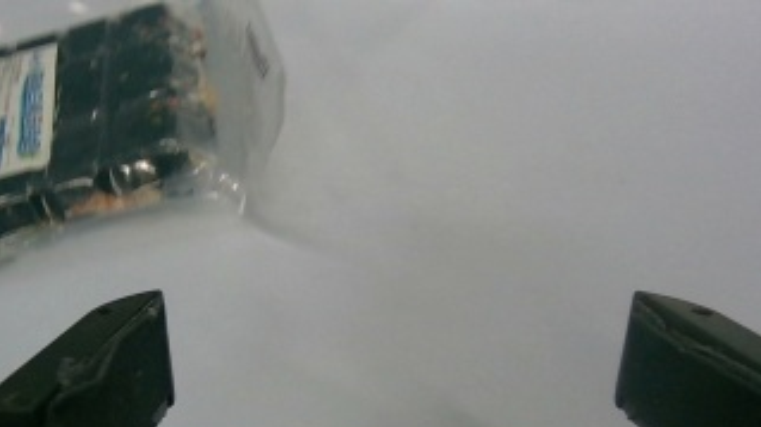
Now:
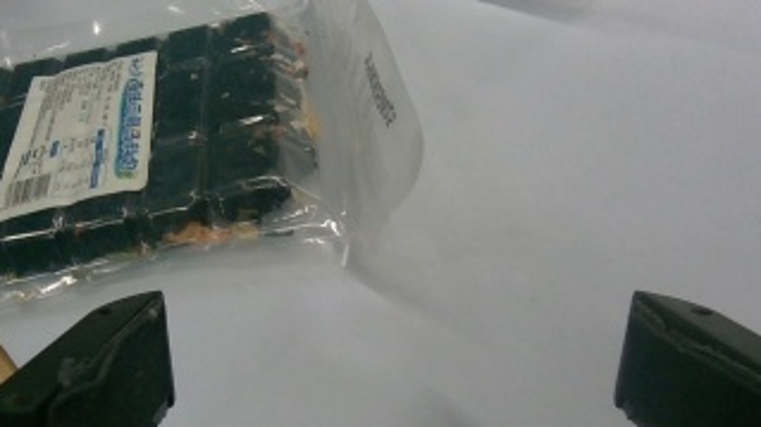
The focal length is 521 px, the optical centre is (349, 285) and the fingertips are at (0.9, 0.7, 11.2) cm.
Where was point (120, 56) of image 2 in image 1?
[20, 50]
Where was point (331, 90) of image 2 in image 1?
[225, 65]
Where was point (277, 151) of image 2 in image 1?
[174, 119]
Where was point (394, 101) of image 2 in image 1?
[267, 55]
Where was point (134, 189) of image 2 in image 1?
[38, 167]
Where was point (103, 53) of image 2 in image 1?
[4, 51]
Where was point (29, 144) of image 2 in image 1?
out of view
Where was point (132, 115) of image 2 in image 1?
[33, 102]
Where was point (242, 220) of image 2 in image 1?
[144, 184]
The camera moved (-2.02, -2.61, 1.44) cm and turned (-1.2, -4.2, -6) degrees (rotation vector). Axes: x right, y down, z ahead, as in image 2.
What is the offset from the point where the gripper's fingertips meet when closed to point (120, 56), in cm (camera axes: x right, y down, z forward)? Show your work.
In image 1: (20, 50)
Lens distortion: small
Without the rotation = (20, 50) rotated by (1.2, 4.2, 6) degrees = (94, 16)
Parallax in y = 16 - 56 = -40 px
Pixels from centre = 16 - 285 = -269 px
Depth = (focal length × move down - pixels from centre × move ahead) / parallax = (521 × (-2.61) - (-269) × 1.44) / (-40) = (-1359.81 - (-387.36)) / (-40) = -972.45 / (-40) = 24.3 cm
Right of the camera ≈ -10.8 cm
Down from the camera ≈ -10.8 cm
From the fingertips = (right, down, depth) - fingertips = (-10.8, -10.8, 24.3) - (0.9, 0.7, 11.2) = (-11.7, -11.5, 13.1) cm
Between the fingers? no
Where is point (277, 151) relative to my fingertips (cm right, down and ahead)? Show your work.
In image 1: (174, 119)
Lens distortion: small
Without the rotation = (174, 119) rotated by (1.2, 4.2, 6) degrees = (233, 95)
Parallax in y = 95 - 151 = -56 px
Pixels from centre = 95 - 285 = -190 px
Depth = (focal length × move down - pixels from centre × move ahead) / parallax = (521 × (-2.61) - (-190) × 1.44) / (-56) = (-1359.81 - (-273.6)) / (-56) = -1086.21 / (-56) = 19.4 cm
Right of the camera = (x - centre x) × depth / focal length = (277 - 349) × 19.4 / 521 = -2.7 cm
Down from the camera = (y - centre y) × depth / focal length = (151 - 285) × 19.4 / 521 = -5.0 cm
From the fingertips = (right, down, depth) - fingertips = (-2.7, -5.0, 19.4) - (0.9, 0.7, 11.2) = (-3.6, -5.7, 8.2) cm
Between the fingers? no
